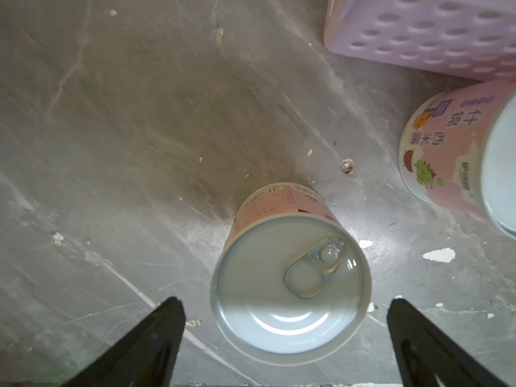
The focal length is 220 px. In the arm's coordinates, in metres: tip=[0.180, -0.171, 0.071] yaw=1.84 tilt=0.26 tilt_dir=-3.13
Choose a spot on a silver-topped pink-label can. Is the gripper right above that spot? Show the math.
Silver-topped pink-label can: pixel (291, 287)
Going straight down, the gripper lands at: (281, 295)
Error right in the picture ≈ 0.005 m
Error up in the picture ≈ 0.004 m
Picture right, in the arm's axes = (cos(yaw), sin(yaw)) = (cos(1.84), sin(1.84)) = (-0.266, 0.964)
Picture up, in the arm's axes = (-sin(yaw), cos(yaw)) = (-0.964, -0.266)
Move = error right · picture right + error up · picture up = 0.005 · (-0.266, 0.964) + 0.004 · (-0.964, -0.266) = (-0.005, 0.004) m
Target = tip + move = (0.180, -0.171) + (-0.005, 0.004) = (0.175, -0.167) m
Distance to move = √((-0.005)² + 0.004²) = 0.006 m
Lined up (within 0.02 m)? 0.006 < 0.02, so yes
